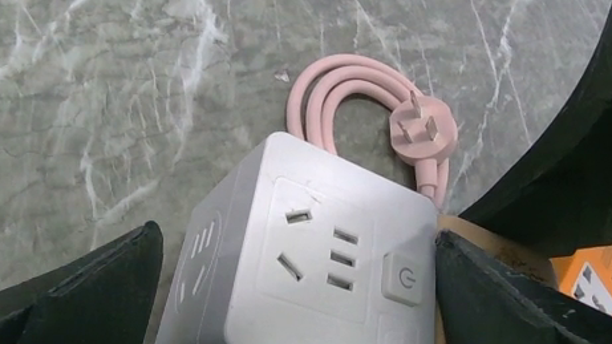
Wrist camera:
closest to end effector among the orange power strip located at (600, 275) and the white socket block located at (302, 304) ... the white socket block
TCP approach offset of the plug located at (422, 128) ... 12 cm
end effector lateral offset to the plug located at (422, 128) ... right: 6 cm
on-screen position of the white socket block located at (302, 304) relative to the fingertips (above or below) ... below
